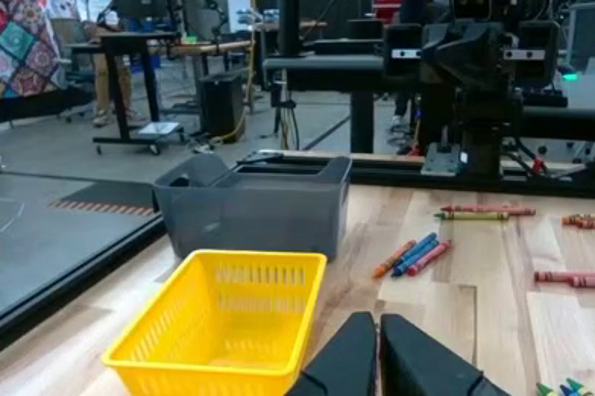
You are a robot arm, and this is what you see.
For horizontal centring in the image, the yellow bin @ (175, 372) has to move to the right.
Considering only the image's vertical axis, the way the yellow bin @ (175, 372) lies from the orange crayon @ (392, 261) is down.
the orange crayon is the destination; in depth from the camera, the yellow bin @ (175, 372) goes farther
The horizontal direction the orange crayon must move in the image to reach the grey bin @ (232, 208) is left.
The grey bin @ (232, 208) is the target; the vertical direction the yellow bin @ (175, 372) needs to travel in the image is up.
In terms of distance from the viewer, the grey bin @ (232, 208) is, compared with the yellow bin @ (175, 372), farther.
